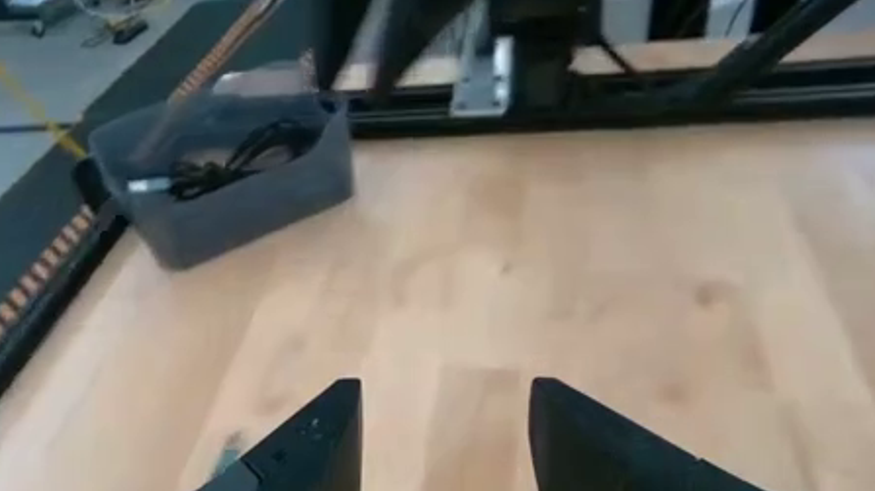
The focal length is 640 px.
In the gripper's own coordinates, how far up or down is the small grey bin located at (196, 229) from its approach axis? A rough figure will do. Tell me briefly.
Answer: Move 6 cm down.
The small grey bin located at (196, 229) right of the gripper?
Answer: No.
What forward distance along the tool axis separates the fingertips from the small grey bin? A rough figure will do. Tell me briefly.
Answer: About 39 cm.
